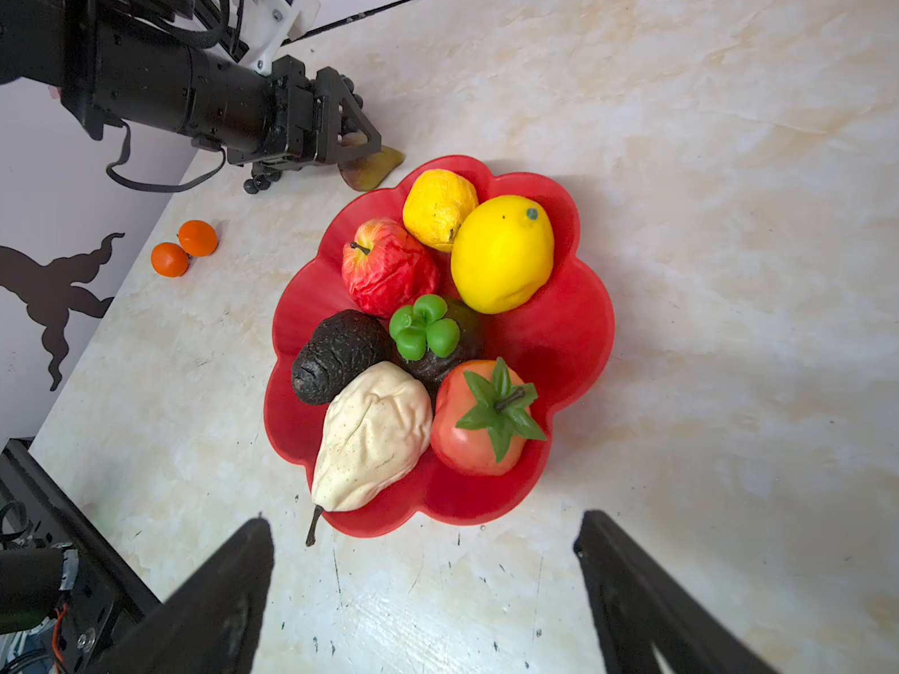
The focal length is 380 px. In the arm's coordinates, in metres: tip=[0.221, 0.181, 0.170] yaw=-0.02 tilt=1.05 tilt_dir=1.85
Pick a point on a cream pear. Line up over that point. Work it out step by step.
Cream pear: at (373, 436)
Where the gripper would land: (552, 548)
Offset right in the image ≈ -0.081 m
Offset up in the image ≈ 0.051 m
Image right, in the arm's axes = (cos(yaw), sin(yaw)) = (cos(-0.02), sin(-0.02)) = (1.000, -0.020)
Image up, in the arm's axes = (-sin(yaw), cos(yaw)) = (0.020, 1.000)
Move = offset right * image right + offset up * image up = -0.081 * (1.000, -0.020) + 0.051 * (0.020, 1.000) = (-0.080, 0.053) m
New position = tip + move = (0.221, 0.181) + (-0.080, 0.053) = (0.141, 0.234) m
Length of the move = sqrt((-0.080)^2 + 0.053^2) = 0.096 m
Already lined up (within 0.02 m)? 0.096 >= 0.02, so no
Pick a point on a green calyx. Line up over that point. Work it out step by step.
Green calyx: at (477, 422)
Where the gripper would land: (552, 548)
Offset right in the image ≈ -0.015 m
Offset up in the image ≈ 0.050 m
Image right, in the arm's axes = (cos(yaw), sin(yaw)) = (cos(-0.02), sin(-0.02)) = (1.000, -0.020)
Image up, in the arm's axes = (-sin(yaw), cos(yaw)) = (0.020, 1.000)
Move = offset right * image right + offset up * image up = -0.015 * (1.000, -0.020) + 0.050 * (0.020, 1.000) = (-0.014, 0.050) m
New position = tip + move = (0.221, 0.181) + (-0.014, 0.050) = (0.207, 0.231) m
Length of the move = sqrt((-0.014)^2 + 0.050^2) = 0.052 m
Already lined up (within 0.02 m)? 0.052 >= 0.02, so no
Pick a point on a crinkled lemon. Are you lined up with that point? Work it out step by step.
Crinkled lemon: at (437, 208)
Where the gripper would land: (552, 548)
Offset right in the image ≈ -0.037 m
Offset up in the image ≈ 0.193 m
Image right, in the arm's axes = (cos(yaw), sin(yaw)) = (cos(-0.02), sin(-0.02)) = (1.000, -0.020)
Image up, in the arm's axes = (-sin(yaw), cos(yaw)) = (0.020, 1.000)
Move = offset right * image right + offset up * image up = -0.037 * (1.000, -0.020) + 0.193 * (0.020, 1.000) = (-0.033, 0.194) m
New position = tip + move = (0.221, 0.181) + (-0.033, 0.194) = (0.188, 0.375) m
Length of the move = sqrt((-0.033)^2 + 0.194^2) = 0.197 m
Lined up (within 0.02 m)? 0.197 >= 0.02, so no
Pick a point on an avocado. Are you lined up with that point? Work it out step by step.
Avocado: at (338, 359)
Where the gripper would land: (552, 548)
Offset right in the image ≈ -0.114 m
Offset up in the image ≈ 0.103 m
Image right, in the arm's axes = (cos(yaw), sin(yaw)) = (cos(-0.02), sin(-0.02)) = (1.000, -0.020)
Image up, in the arm's axes = (-sin(yaw), cos(yaw)) = (0.020, 1.000)
Move = offset right * image right + offset up * image up = -0.114 * (1.000, -0.020) + 0.103 * (0.020, 1.000) = (-0.112, 0.105) m
New position = tip + move = (0.221, 0.181) + (-0.112, 0.105) = (0.109, 0.286) m
Length of the move = sqrt((-0.112)^2 + 0.105^2) = 0.154 m
Lined up (within 0.02 m)? 0.154 >= 0.02, so no
